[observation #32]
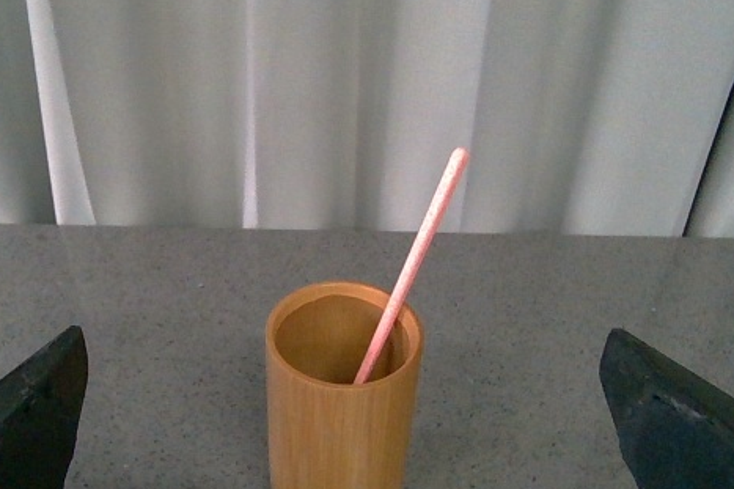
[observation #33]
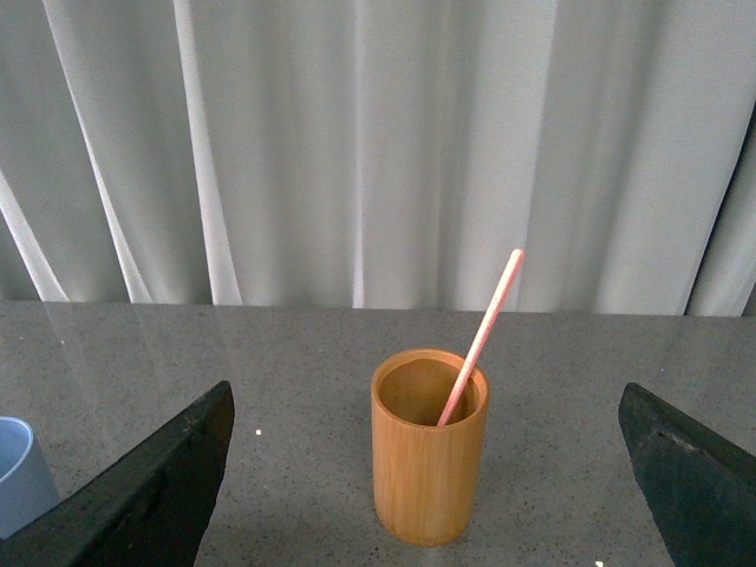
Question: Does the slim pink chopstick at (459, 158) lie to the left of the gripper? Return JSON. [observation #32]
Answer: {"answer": false}

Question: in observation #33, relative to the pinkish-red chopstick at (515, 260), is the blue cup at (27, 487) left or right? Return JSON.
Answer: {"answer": "left"}

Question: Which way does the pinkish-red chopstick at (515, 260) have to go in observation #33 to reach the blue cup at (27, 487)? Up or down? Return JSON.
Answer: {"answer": "down"}

